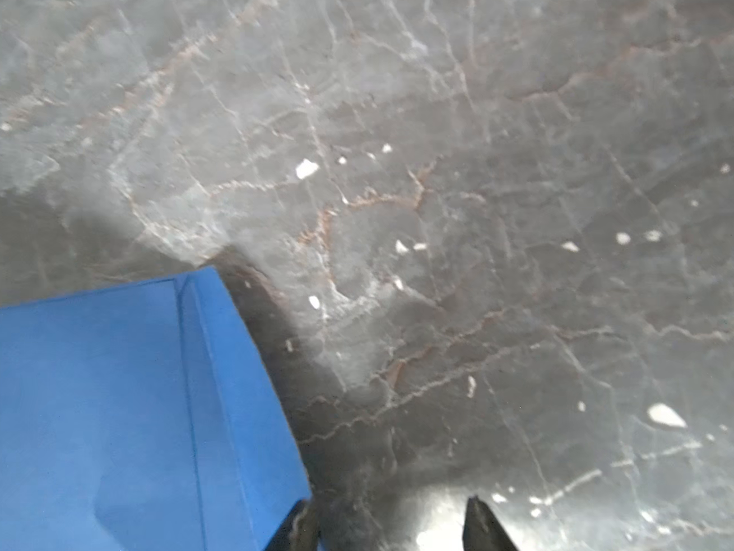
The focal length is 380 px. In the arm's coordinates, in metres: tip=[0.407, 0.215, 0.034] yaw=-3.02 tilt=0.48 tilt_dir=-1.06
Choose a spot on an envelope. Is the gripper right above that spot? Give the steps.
Envelope: at (51, 459)
Where the gripper would land: (410, 478)
Gap right in the image ≈ -0.088 m
Gap up in the image ≈ 0.012 m
Image right, in the arm's axes = (cos(yaw), sin(yaw)) = (cos(-3.02), sin(-3.02)) = (-0.993, -0.121)
Image up, in the arm's axes = (-sin(yaw), cos(yaw)) = (0.121, -0.993)
Move = gap right · image right + gap up · image up = -0.088 · (-0.993, -0.121) + 0.012 · (0.121, -0.993) = (0.089, -0.001) m
Goal = tip + move = (0.407, 0.215) + (0.089, -0.001) = (0.496, 0.214) m
Distance to move = √(0.089² + (-0.001)²) = 0.089 m
Lined up (within 0.02 m)? 0.089 ≥ 0.02, so no
